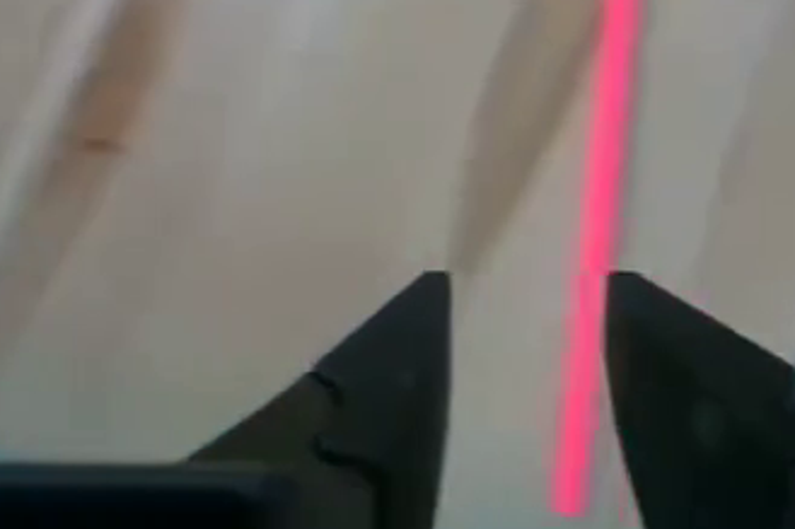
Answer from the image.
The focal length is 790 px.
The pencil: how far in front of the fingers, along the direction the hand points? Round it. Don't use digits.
eleven centimetres
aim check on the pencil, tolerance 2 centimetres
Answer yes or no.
no
